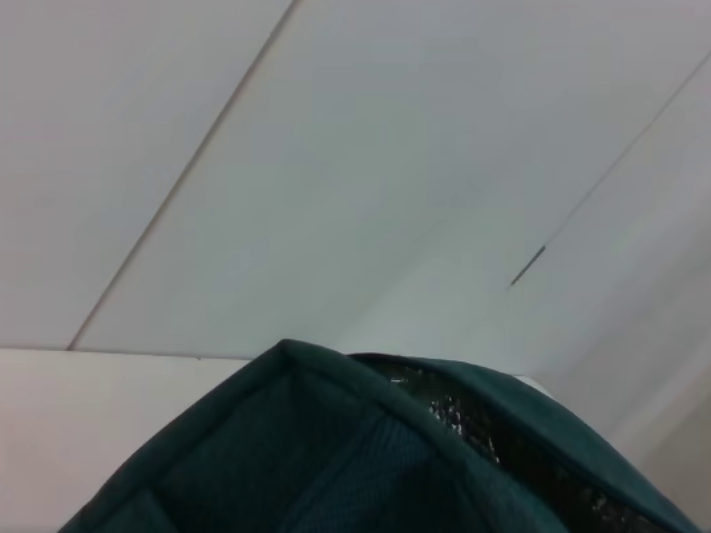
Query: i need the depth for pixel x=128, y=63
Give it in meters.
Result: About 0.321 m from the camera.
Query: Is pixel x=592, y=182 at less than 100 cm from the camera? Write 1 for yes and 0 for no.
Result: 1
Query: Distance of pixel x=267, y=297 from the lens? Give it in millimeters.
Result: Estimated at 486 mm.
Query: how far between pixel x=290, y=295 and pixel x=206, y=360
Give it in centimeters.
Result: Around 6.5 cm, point to point.
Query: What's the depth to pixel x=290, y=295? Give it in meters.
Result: It's roughly 0.499 m from the lens.
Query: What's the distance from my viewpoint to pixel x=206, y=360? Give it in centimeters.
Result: About 49.6 cm.
